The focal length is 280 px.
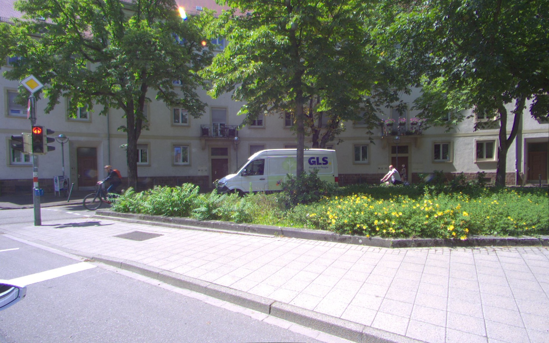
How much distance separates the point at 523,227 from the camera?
4.88m

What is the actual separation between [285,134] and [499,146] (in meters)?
16.6

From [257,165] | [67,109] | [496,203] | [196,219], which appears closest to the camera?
[496,203]

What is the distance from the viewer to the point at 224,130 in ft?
74.5

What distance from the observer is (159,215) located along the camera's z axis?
8.65m

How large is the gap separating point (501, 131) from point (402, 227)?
1816cm

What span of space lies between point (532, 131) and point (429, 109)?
9043 millimetres

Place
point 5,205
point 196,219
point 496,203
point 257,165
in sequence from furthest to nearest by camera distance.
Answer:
1. point 5,205
2. point 257,165
3. point 196,219
4. point 496,203

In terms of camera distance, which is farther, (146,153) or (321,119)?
(146,153)

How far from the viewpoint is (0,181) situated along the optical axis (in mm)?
17235

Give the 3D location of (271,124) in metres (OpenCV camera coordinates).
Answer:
(-0.28, -4.34, 24.06)

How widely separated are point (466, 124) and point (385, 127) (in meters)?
6.00

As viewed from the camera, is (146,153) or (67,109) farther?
(146,153)

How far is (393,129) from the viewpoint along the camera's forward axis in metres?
23.9

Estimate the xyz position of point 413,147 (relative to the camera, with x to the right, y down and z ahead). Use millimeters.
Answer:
(11526, -2324, 23428)

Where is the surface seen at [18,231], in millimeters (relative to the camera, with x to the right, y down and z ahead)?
(-7265, 1490, 7961)

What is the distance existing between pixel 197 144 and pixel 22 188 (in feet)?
37.8

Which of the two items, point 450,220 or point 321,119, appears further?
point 321,119

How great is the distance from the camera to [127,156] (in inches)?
829

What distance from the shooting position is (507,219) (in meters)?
4.87

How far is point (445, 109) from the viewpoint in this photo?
16.7 m

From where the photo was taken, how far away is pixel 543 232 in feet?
15.9

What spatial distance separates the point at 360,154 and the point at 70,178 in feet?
73.0
